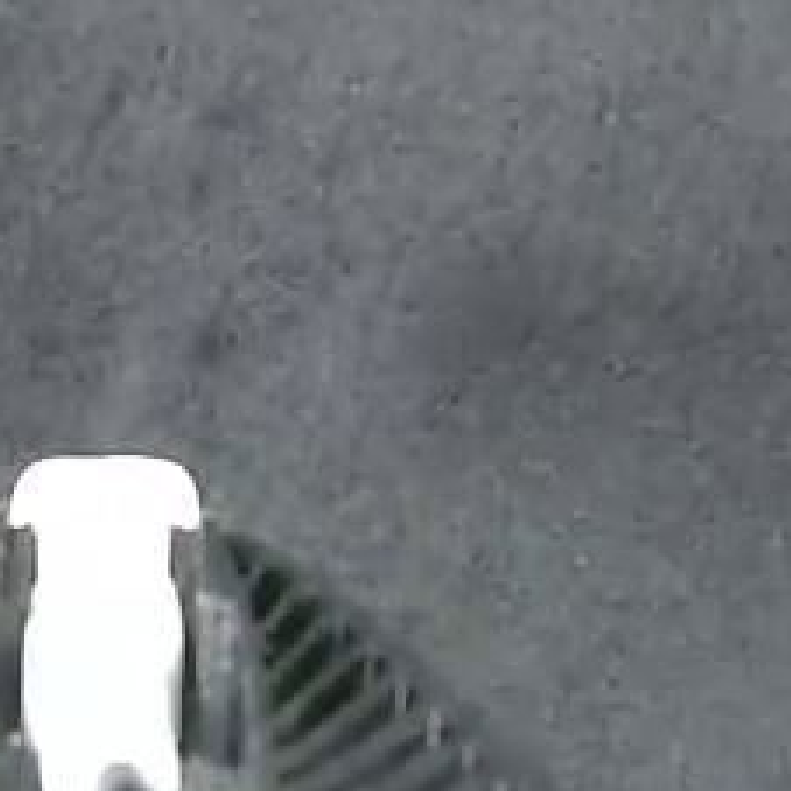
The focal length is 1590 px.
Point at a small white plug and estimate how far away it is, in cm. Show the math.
Position in the image: (110, 680)
Endpoints: (22, 670), (183, 670)
Size in the image = 183 − 22 = 161 px
True size ≈ 1.2 cm
Depth = focal length × true size ÷ size in the image = 1590 × 1.2 ÷ 161 = 11.9 cm
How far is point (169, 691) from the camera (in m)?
0.118
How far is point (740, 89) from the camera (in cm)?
17.4
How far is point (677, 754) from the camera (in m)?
0.188
